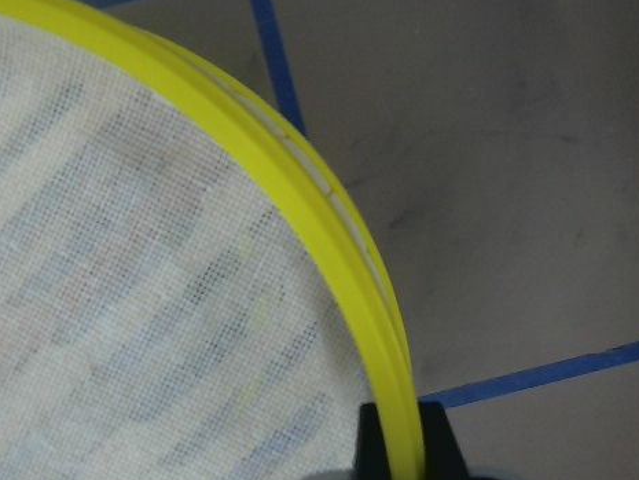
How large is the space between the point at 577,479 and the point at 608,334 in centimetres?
7.9

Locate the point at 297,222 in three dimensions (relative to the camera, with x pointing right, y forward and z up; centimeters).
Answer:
(-0.4, 12.9, 0.4)

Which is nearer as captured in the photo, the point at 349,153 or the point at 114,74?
the point at 114,74

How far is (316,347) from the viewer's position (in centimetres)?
16.9

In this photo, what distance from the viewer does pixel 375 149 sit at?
0.312 metres

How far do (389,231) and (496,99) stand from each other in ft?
0.276

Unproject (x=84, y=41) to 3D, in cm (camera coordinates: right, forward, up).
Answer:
(-4.7, 12.7, 3.9)

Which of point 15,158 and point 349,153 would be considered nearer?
point 15,158

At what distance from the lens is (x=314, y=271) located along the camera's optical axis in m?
0.161

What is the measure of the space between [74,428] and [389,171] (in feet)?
0.597

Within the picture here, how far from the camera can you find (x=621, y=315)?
1.042ft

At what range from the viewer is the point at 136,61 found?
0.411 ft

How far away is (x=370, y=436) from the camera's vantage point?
141mm

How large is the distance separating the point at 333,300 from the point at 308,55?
18.0 cm

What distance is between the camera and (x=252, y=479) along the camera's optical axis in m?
0.184

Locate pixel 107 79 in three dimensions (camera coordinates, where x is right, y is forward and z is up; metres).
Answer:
(-0.051, 0.154, 0.039)

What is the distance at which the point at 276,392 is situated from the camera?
179 millimetres

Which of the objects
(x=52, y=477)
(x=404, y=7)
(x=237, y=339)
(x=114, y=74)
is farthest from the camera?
(x=404, y=7)

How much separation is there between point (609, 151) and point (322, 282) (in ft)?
0.689

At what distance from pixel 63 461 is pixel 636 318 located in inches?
10.53

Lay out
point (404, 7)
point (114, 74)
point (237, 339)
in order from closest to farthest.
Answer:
point (114, 74) → point (237, 339) → point (404, 7)

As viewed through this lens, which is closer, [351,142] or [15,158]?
[15,158]

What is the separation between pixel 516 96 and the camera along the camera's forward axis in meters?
0.304
